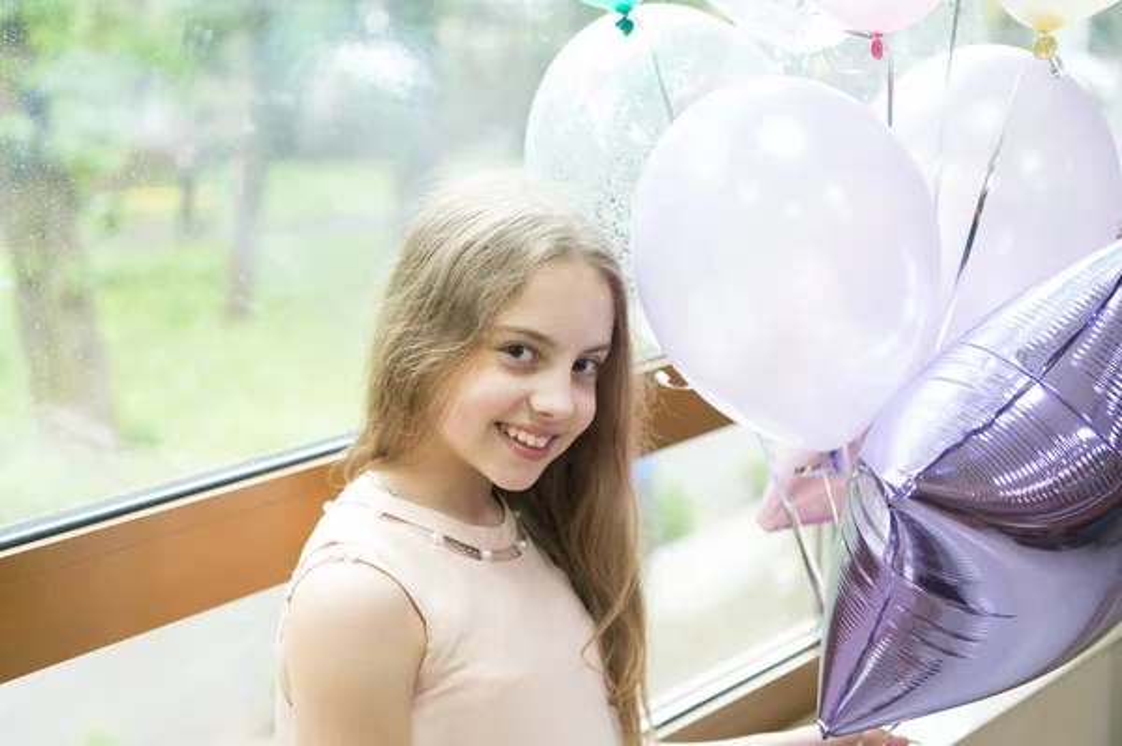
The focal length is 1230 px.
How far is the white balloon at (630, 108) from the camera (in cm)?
137.5
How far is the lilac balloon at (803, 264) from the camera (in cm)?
115.5
